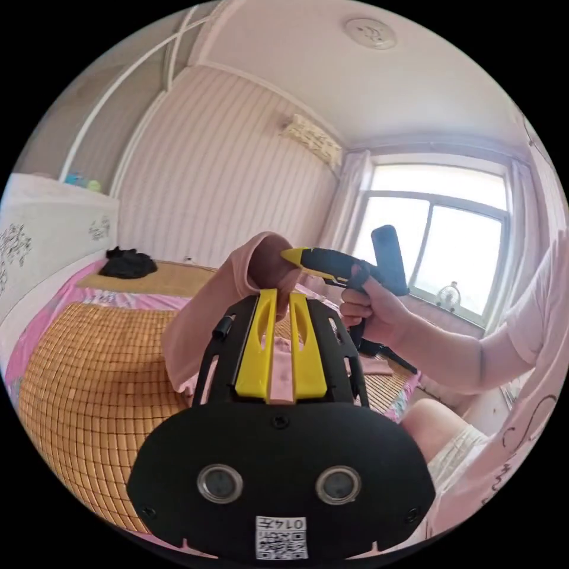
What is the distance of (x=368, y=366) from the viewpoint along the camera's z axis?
709 millimetres
